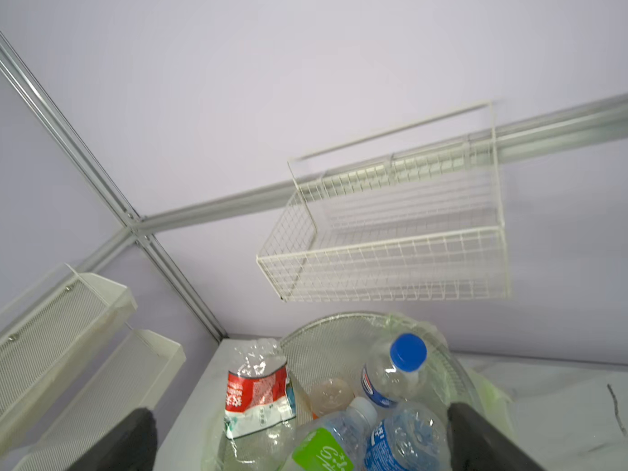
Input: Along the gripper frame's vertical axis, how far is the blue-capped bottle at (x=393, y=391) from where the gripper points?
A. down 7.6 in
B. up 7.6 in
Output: A
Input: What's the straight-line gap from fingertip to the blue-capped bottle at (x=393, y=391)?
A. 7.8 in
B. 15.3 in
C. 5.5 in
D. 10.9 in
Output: D
